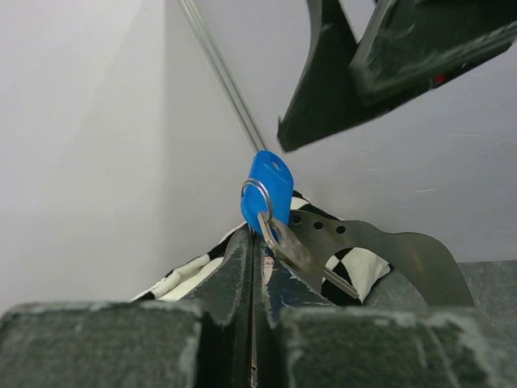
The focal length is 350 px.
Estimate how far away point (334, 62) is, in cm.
21.3
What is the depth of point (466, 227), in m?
0.750
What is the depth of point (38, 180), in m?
0.572
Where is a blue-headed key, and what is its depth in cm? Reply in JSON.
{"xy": [269, 174], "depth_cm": 14.1}
